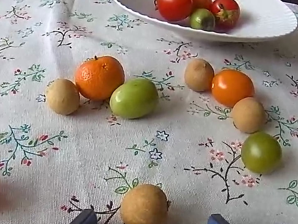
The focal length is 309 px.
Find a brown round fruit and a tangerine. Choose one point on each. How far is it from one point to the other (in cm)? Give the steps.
Brown round fruit: pixel (144, 208), depth ~ 15.1 cm
Tangerine: pixel (99, 77), depth ~ 21.5 cm
Offset in the image plane ~ 8.7 cm
Depth offset = 21.5 - 15.1 = 6.4 cm
Distance = sqrt(offset in the image plane**2 + depth offset**2) = sqrt(8.7**2 + 6.4**2) = 10.8 cm
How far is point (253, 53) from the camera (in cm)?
31.2
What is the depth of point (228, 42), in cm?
32.3
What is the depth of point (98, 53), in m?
0.276
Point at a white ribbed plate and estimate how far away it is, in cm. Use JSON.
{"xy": [264, 25], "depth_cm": 31.2}
